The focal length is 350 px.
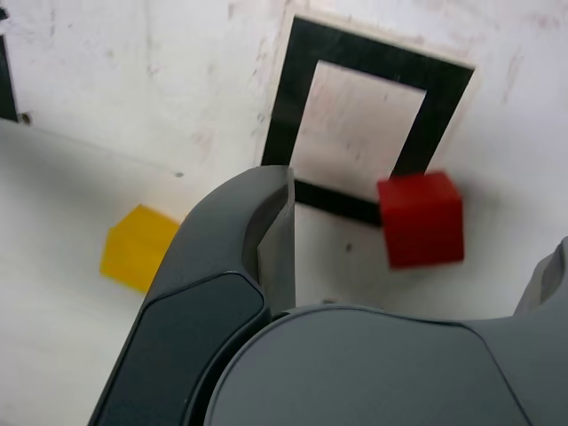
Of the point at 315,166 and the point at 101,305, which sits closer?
the point at 315,166

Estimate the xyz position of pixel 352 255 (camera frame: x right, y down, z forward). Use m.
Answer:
(0.050, 0.029, 0.244)

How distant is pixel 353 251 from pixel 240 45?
5.88 inches

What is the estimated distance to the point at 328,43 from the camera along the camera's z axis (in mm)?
183

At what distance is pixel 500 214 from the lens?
211 millimetres

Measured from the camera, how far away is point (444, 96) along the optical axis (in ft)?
0.61

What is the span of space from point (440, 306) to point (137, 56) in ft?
0.86

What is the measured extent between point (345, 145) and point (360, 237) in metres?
0.07

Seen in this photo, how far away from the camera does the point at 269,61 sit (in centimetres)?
19.3

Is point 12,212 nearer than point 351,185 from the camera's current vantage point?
No

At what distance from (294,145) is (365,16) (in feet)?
0.26

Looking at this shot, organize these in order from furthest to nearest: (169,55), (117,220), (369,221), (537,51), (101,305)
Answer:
(101,305), (117,220), (369,221), (169,55), (537,51)

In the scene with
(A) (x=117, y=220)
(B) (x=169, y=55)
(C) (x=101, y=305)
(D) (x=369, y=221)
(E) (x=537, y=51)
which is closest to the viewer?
(E) (x=537, y=51)

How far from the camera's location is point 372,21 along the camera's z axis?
0.574 feet

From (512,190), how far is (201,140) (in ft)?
0.63

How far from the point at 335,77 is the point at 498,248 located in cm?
15.0

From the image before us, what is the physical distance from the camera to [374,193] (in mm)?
219

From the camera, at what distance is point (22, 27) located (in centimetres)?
20.7

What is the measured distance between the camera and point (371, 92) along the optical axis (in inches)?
7.54

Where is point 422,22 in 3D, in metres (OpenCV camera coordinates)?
(0.071, -0.095, 0.172)

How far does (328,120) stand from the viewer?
20.3 cm

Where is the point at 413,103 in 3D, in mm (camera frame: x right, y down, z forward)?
(73, -61, 190)

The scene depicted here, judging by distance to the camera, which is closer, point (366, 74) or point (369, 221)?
point (366, 74)
